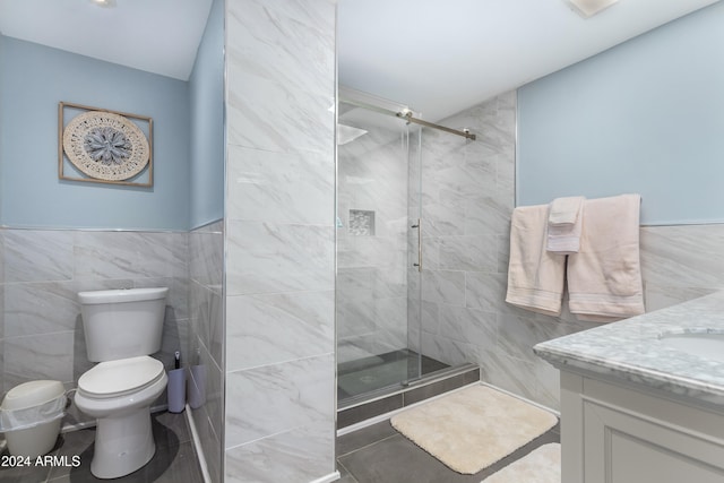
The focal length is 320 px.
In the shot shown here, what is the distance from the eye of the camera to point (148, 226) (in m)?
2.27

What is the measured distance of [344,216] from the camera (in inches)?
100

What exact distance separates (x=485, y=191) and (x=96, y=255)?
2828 millimetres

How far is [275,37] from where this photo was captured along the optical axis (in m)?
1.43

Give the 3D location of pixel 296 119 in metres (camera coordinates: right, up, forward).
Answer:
(-0.30, 0.57, 1.49)

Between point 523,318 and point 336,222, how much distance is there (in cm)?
166

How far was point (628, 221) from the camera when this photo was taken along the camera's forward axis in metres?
1.80

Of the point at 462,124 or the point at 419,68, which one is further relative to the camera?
the point at 462,124

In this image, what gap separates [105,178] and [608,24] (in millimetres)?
3142

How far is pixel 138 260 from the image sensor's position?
2.21 m

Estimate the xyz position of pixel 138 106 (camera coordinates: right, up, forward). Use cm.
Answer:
(-156, 94, 224)

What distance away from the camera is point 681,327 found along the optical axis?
0.94 metres

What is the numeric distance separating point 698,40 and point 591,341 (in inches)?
75.1

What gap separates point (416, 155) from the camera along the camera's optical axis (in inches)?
109

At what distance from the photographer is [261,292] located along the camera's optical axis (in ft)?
4.62

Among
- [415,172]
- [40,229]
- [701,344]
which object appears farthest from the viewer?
[415,172]

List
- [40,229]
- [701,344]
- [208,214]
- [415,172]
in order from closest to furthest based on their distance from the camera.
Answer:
[701,344]
[208,214]
[40,229]
[415,172]

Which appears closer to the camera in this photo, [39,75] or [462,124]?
[39,75]

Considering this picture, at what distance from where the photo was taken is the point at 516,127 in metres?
2.42

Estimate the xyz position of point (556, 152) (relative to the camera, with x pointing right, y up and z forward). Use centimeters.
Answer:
(133, 61, 221)

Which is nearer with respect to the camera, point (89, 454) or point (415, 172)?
point (89, 454)

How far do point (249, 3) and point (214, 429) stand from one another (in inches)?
73.9

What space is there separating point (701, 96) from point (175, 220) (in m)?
3.23
